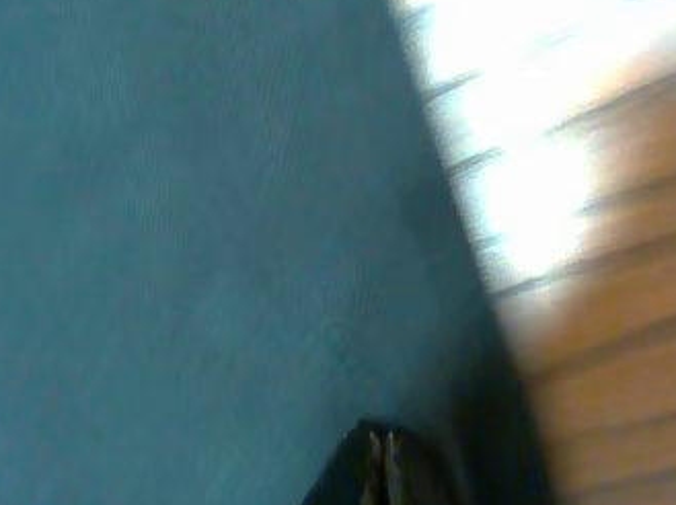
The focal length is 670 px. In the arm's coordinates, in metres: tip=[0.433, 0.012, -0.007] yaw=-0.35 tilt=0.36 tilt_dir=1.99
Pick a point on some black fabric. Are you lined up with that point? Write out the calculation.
Black fabric: pixel (101, 263)
Spot straight below the gripper: (386, 452)
Offset right in the image ≈ -0.048 m
Offset up in the image ≈ 0.025 m
Image right, in the arm's axes = (cos(yaw), sin(yaw)) = (cos(-0.35), sin(-0.35)) = (0.939, -0.343)
Image up, in the arm's axes = (-sin(yaw), cos(yaw)) = (0.343, 0.939)
Move = offset right × image right + offset up × image up = -0.048 × (0.939, -0.343) + 0.025 × (0.343, 0.939) = (-0.036, 0.040) m
Goal = tip + move = (0.433, 0.012) + (-0.036, 0.040) = (0.397, 0.052) m
Distance to move = √((-0.036)² + 0.040²) = 0.054 m
Lined up (within 0.02 m)? 0.054 ≥ 0.02, so no
